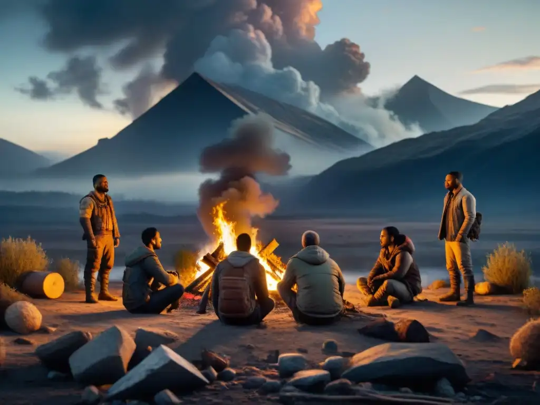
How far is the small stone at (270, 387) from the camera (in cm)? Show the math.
Opposite edges: (259, 388), (281, 386)
Physical size ≈ 20.3 cm
Size in the image = √((281 - 259)² + (388 - 386)²) = 22 px
Focal length ≈ 600 px
Distance from the camera = focal length × physical size / size in the image = 600 × 20.3 / 22 = 553.6 cm
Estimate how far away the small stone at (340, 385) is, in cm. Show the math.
Opposite edges: (323, 389), (353, 389)
Physical size ≈ 26.4 cm
Size in the image = 353 - 323 = 30 px
Distance from the camera = focal length × physical size / size in the image = 600 × 26.4 / 30 = 528.0 cm
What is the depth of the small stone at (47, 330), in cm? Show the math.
Opposite edges: (39, 328), (56, 330)
Physical size ≈ 21.5 cm
Size in the image = √((56 - 39)² + (330 - 328)²) = 17 px
Distance from the camera = focal length × physical size / size in the image = 600 × 21.5 / 17 = 758.8 cm
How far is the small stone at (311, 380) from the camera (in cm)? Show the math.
Opposite edges: (288, 380), (331, 380)
Physical size ≈ 38.5 cm
Size in the image = 331 - 288 = 43 px
Distance from the camera = focal length × physical size / size in the image = 600 × 38.5 / 43 = 537.2 cm
